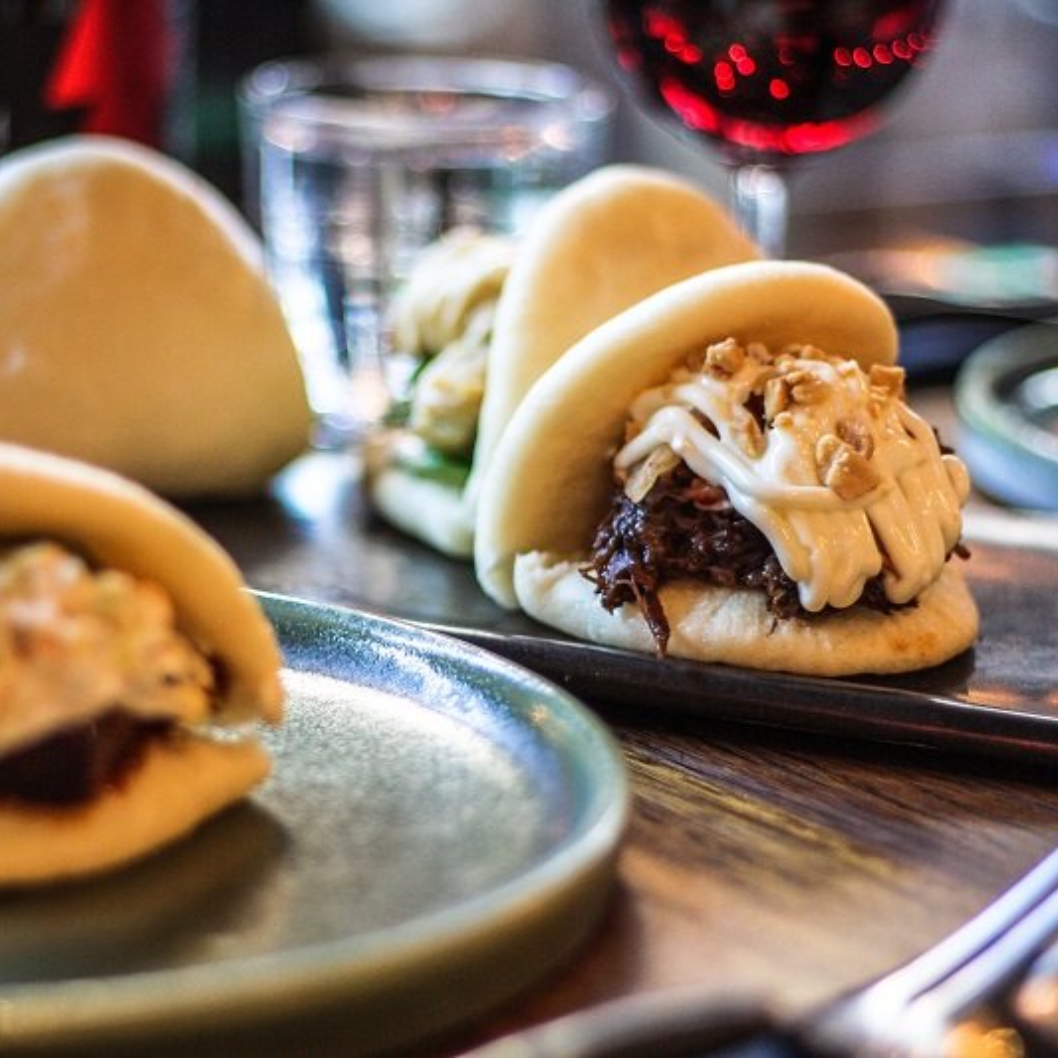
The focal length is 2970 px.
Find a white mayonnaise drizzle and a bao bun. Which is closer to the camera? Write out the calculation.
White mayonnaise drizzle: at (812, 463), depth ≈ 54.6 cm
Bao bun: at (2, 828), depth ≈ 44.2 cm
Compare the depths: 44.2 < 54.6
Answer: bao bun
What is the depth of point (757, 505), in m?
0.546
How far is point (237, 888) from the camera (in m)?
0.443
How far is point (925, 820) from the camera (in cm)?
49.1
